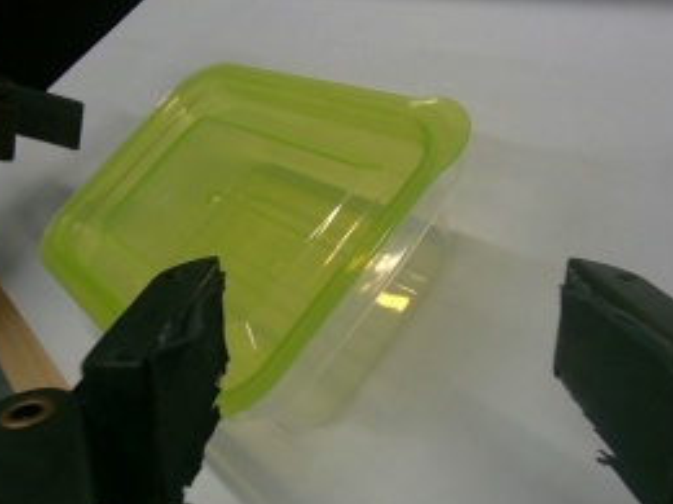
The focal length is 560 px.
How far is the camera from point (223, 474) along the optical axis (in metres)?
0.187

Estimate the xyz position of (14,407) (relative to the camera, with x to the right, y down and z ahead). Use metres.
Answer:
(-0.039, 0.019, 0.069)

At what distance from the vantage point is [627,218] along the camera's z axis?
0.172 m

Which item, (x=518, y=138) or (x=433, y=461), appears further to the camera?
(x=518, y=138)

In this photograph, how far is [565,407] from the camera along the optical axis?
0.149 m

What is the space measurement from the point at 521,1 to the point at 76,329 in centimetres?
25.9

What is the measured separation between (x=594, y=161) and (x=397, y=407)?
10.6 centimetres

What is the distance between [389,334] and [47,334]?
188mm

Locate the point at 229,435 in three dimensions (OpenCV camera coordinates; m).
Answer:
(-0.037, 0.064, 0.196)

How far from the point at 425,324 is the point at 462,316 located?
1.2cm

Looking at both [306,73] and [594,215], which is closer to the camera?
[594,215]

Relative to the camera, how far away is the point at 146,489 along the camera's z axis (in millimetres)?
71

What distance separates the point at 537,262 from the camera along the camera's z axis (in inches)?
7.00

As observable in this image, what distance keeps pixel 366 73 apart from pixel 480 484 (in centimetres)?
20.1

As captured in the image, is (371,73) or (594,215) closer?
(594,215)

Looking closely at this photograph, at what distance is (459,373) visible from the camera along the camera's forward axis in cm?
16.9

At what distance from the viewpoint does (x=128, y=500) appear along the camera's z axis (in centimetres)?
7.1

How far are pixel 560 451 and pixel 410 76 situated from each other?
0.180 meters

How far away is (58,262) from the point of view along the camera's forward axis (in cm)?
22.1

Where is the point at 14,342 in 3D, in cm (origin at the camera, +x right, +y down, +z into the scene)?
(-16.9, 4.8, 29.4)

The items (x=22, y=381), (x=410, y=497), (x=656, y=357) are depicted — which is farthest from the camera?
(x=22, y=381)

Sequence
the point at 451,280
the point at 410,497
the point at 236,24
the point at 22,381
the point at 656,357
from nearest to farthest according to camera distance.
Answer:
the point at 656,357 < the point at 410,497 < the point at 451,280 < the point at 22,381 < the point at 236,24

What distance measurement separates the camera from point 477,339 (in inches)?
6.79
